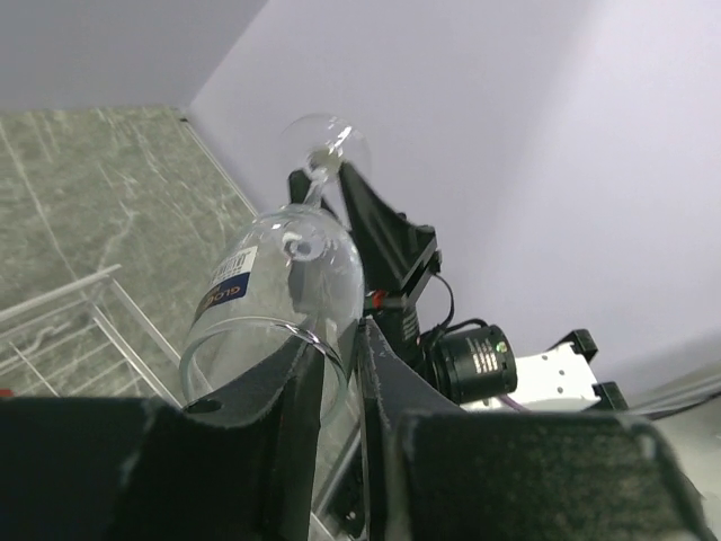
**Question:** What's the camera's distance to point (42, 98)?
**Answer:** 63.2 cm

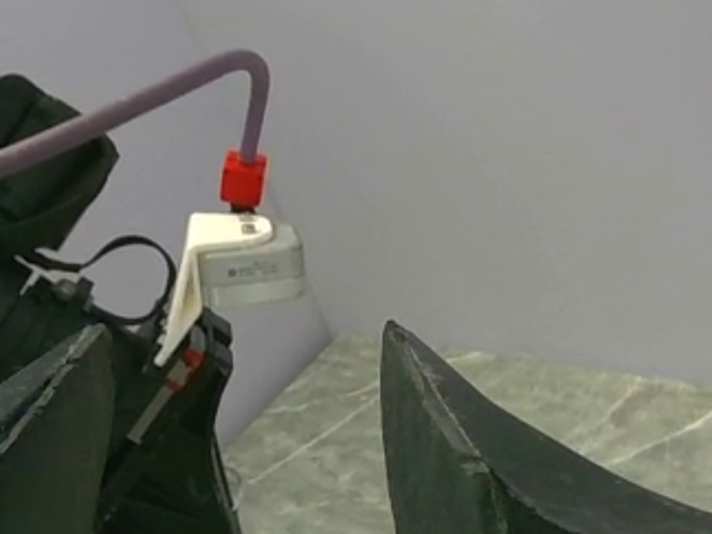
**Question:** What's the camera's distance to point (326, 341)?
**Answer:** 98.0 cm

